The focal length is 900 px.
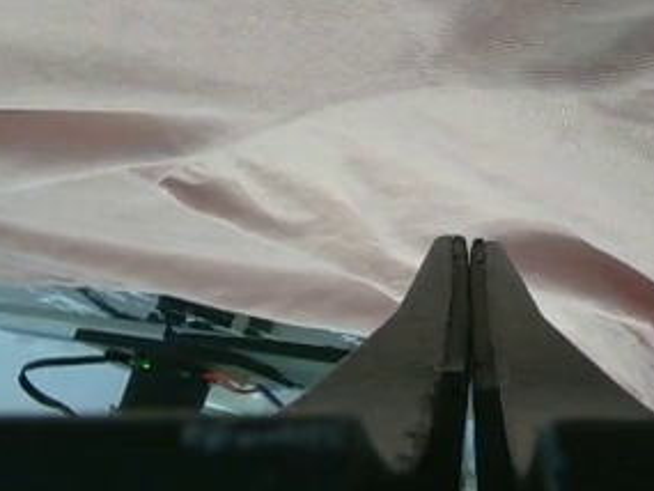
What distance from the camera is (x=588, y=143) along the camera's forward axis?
159 millimetres

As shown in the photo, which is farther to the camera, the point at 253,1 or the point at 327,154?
the point at 327,154

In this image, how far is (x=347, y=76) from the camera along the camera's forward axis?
175 mm

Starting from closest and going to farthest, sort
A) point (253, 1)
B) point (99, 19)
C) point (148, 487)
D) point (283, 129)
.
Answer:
point (148, 487)
point (253, 1)
point (99, 19)
point (283, 129)

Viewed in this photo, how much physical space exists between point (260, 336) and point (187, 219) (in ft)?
0.812

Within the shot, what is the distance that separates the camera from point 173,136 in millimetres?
233

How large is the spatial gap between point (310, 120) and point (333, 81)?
2.5 cm

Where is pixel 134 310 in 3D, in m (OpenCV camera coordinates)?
(-0.127, 0.042, 0.644)

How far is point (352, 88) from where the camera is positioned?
0.179 metres

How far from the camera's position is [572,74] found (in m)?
0.139

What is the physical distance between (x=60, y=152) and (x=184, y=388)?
1.669 ft

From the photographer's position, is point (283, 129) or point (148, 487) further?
point (283, 129)

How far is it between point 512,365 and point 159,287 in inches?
14.30

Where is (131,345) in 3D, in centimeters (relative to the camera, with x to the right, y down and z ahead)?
(-14.7, 7.4, 74.1)

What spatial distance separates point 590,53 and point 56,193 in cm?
27.0

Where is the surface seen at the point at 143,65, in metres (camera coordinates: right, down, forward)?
(-0.039, -0.039, 0.200)

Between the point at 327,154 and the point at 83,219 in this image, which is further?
the point at 83,219

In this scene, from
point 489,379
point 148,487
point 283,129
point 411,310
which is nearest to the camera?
point 148,487

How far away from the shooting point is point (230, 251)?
1.203 ft

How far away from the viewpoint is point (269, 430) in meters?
0.036

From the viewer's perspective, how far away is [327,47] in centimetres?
16.5

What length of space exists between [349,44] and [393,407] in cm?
9.4

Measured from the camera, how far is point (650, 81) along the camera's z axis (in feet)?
0.430
